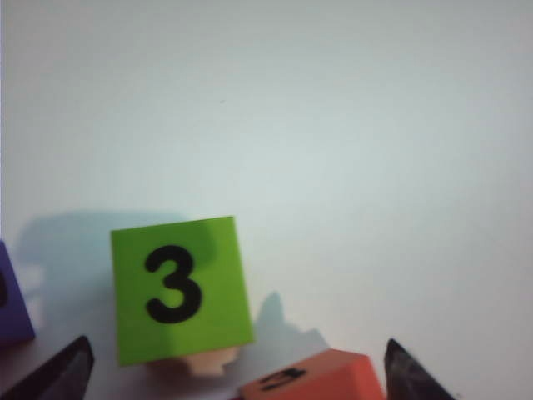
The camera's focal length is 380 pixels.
(1) Within 3.9 centimeters, is the end effector aimed at the orange block at [334, 374]? Return a boolean.
Solution: False
(2) Are the gripper fingertips closer than 3 centimeters to the lime green block at [181, 304]? Return a boolean.
Solution: False
(3) How much farther forward along the approach axis is the orange block at [334, 374] than the fingertips? Report lengths in cm. No need to be exact. Answer in a sentence.
Solution: That'd be 3 centimeters.
